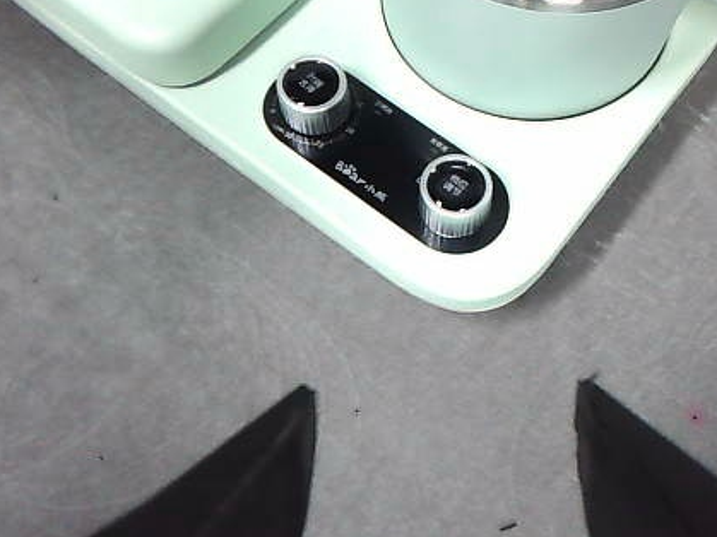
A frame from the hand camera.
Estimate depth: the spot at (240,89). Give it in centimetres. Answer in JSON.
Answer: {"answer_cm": 38.4}
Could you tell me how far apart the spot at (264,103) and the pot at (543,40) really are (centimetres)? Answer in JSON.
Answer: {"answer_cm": 14.1}
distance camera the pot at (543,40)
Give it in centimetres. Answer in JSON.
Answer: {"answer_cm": 30.9}
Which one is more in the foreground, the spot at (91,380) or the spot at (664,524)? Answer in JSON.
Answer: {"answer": "spot at (664,524)"}
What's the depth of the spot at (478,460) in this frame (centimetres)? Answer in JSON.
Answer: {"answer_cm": 36.7}
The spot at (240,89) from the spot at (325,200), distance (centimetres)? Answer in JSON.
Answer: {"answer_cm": 7.4}
